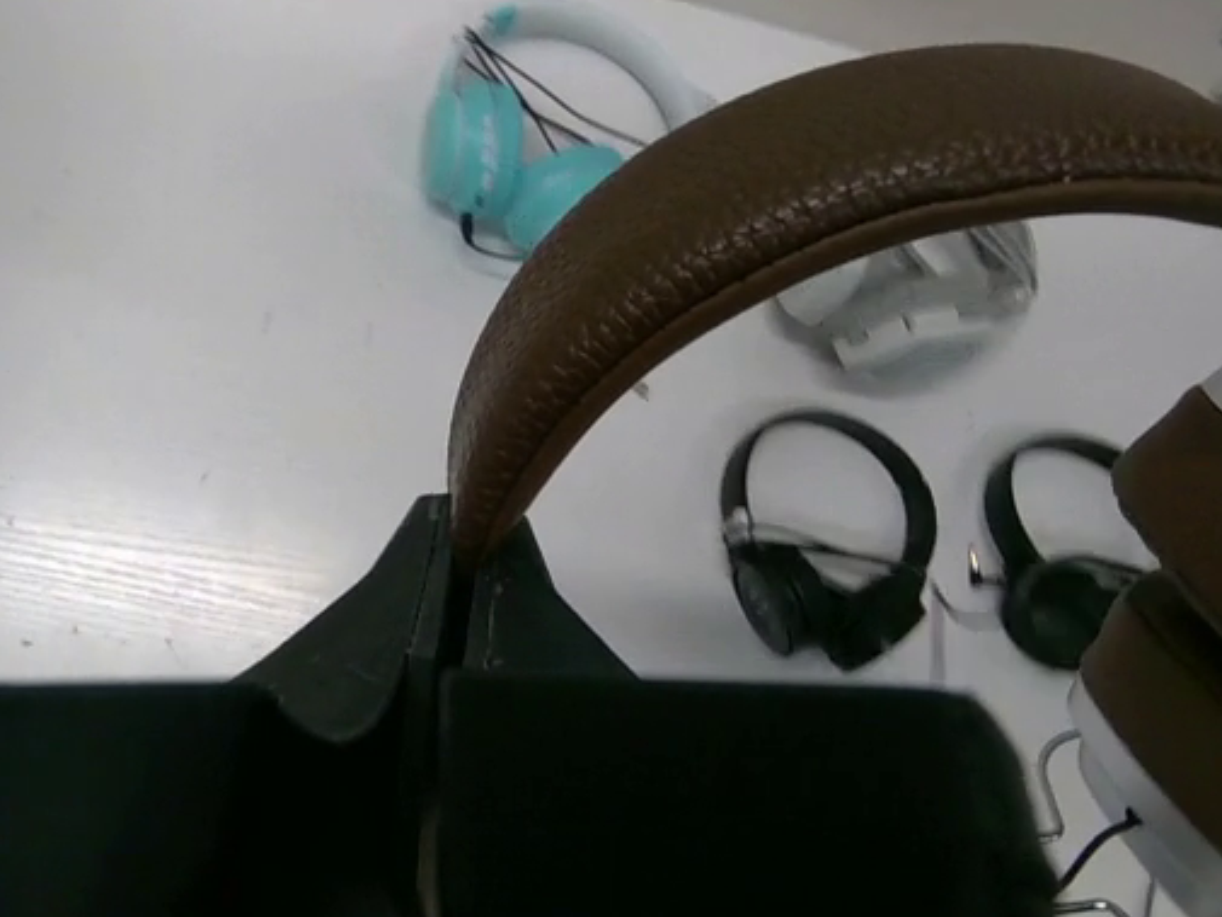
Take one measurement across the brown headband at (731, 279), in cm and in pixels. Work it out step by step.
Real size ≈ 8.4 cm
Endpoints: (461, 388), (1193, 94)
Size in pixels = √((1193 − 461)² + (388 − 94)²) = 789 px
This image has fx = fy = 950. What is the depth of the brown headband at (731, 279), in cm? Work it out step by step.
Depth = focal length × real size ÷ size in pixels = 950 × 8.4 ÷ 789 = 10.1 cm
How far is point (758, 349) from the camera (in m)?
0.663
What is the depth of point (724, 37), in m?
0.721
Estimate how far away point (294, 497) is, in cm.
57.3
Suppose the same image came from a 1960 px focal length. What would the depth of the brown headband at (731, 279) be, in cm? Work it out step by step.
Depth = focal length × real size ÷ size in pixels = 1960 × 8.4 ÷ 789 = 20.9 cm
